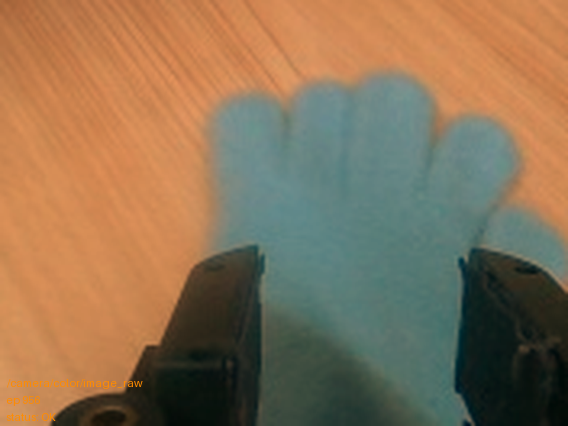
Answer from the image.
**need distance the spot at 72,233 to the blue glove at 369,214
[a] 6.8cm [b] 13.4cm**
a

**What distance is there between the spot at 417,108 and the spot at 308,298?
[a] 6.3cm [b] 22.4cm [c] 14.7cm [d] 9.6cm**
a

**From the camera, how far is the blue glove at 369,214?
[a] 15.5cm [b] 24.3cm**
a

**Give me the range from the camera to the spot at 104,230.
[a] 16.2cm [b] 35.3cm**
a

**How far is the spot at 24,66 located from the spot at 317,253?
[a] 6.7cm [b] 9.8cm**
b

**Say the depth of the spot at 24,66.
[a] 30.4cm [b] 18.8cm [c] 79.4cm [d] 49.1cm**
b

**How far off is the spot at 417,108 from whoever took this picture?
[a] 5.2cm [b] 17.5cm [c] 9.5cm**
b

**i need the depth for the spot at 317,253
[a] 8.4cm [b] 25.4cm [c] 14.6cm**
c

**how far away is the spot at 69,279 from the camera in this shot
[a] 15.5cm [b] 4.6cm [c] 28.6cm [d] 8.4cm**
a

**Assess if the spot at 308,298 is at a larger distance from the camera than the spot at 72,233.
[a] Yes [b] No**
b

